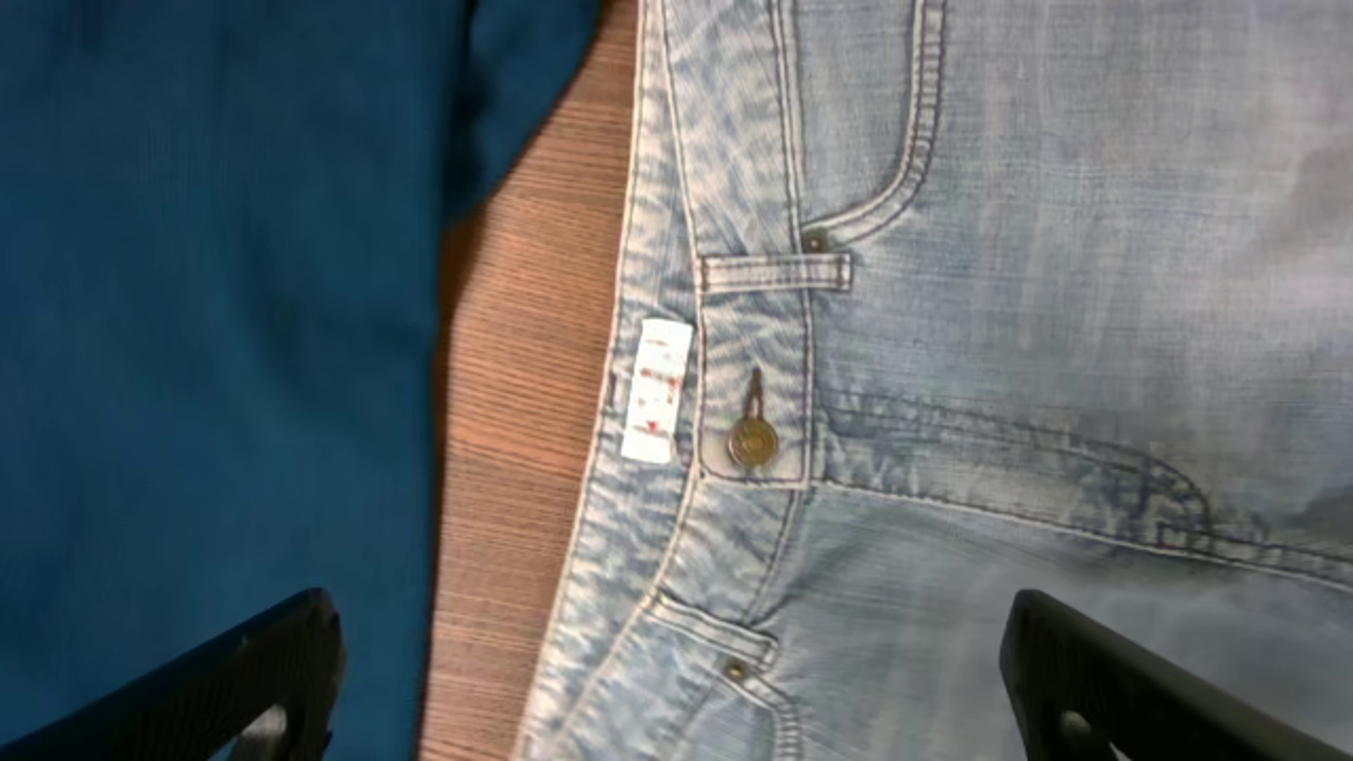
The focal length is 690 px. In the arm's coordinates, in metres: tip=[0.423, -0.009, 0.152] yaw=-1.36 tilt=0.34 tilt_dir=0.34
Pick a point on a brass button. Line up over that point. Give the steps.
Brass button: at (753, 442)
Where the gripper would land: (694, 427)
Error right in the picture ≈ 0.021 m
Error up in the picture ≈ -0.006 m
Picture right, in the arm's axes = (cos(yaw), sin(yaw)) = (cos(-1.36), sin(-1.36)) = (0.209, -0.978)
Picture up, in the arm's axes = (-sin(yaw), cos(yaw)) = (0.978, 0.209)
Move = error right × picture right + error up × picture up = 0.021 × (0.209, -0.978) + (-0.006) × (0.978, 0.209) = (-0.001, -0.022) m
Goal = tip + move = (0.423, -0.009) + (-0.001, -0.022) = (0.422, -0.031) m
Length of the move = √((-0.001)² + (-0.022)²) = 0.022 m
Lined up already (within 0.02 m)? 0.022 ≥ 0.02, so no
